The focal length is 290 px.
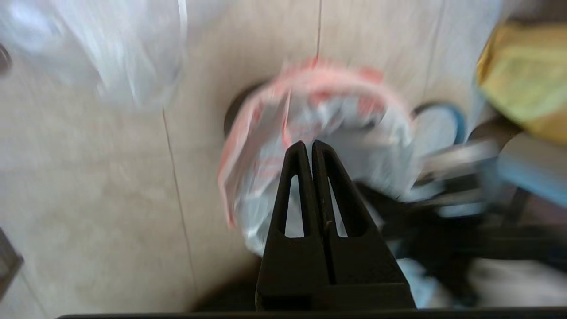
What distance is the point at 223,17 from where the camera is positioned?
1.630 feet

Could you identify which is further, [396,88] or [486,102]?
[486,102]

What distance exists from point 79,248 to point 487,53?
1.033 m

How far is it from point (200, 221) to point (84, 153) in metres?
0.264

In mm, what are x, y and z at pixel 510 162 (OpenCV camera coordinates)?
(593, -1, 734)

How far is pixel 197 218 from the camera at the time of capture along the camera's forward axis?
25.34 inches

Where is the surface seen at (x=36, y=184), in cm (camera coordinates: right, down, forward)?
(-43.9, 3.9, 50.6)

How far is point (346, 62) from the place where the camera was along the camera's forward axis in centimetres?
60.5

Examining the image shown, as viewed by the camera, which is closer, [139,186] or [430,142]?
[139,186]

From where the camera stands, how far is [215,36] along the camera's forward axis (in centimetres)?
50.5

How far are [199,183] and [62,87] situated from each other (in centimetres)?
28.7

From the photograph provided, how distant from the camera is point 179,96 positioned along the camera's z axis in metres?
0.526

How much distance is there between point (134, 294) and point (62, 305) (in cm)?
14.0

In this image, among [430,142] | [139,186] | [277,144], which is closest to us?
[277,144]

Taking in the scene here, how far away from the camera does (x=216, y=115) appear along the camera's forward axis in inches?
22.18

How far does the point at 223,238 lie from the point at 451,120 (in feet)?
2.218

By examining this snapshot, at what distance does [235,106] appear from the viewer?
56.7 centimetres

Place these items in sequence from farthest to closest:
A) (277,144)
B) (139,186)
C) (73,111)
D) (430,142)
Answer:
(430,142) > (139,186) > (73,111) > (277,144)

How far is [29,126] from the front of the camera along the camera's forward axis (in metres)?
0.466

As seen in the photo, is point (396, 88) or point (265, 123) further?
point (396, 88)

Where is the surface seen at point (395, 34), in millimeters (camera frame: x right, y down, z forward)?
(243, -276, 613)

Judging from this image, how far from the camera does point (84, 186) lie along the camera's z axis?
53.5cm

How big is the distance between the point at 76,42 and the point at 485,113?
95.0 centimetres
